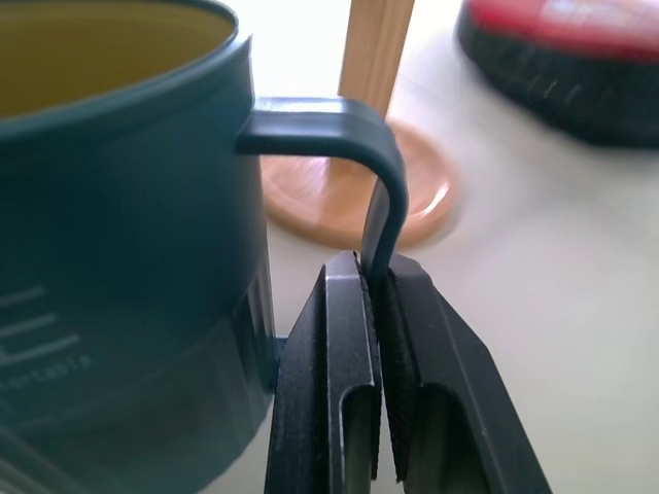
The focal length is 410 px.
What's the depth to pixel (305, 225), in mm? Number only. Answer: 203
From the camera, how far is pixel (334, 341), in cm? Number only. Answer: 6.4
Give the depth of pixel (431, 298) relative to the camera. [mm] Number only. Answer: 70
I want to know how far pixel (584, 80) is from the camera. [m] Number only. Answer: 0.279
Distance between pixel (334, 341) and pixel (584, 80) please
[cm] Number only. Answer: 30.9
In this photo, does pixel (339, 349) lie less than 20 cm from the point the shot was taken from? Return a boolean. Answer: True
